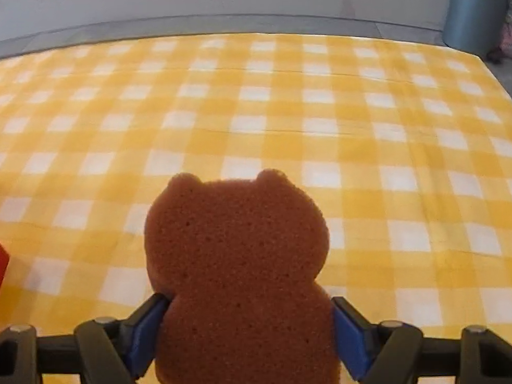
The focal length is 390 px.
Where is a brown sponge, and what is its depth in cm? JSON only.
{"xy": [236, 254], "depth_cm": 11.8}
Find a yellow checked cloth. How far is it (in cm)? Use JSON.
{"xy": [444, 202], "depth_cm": 26.9}
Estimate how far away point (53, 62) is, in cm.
44.1
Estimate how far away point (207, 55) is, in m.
0.420
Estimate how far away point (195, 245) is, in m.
0.119
